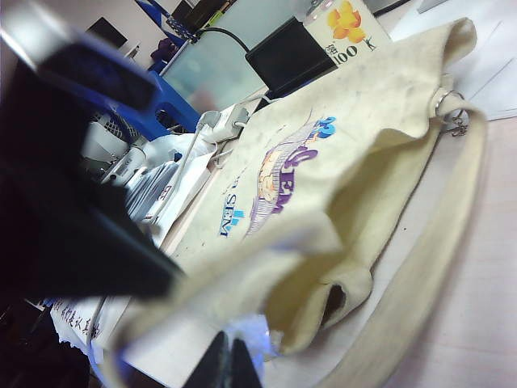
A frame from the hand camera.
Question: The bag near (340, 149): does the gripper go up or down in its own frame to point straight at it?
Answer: down

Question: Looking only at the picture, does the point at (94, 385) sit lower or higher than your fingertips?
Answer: lower

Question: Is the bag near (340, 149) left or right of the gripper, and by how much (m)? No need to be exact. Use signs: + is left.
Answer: -0.08

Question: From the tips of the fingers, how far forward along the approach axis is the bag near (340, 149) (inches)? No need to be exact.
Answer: 10

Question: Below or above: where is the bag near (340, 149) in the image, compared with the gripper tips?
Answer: above

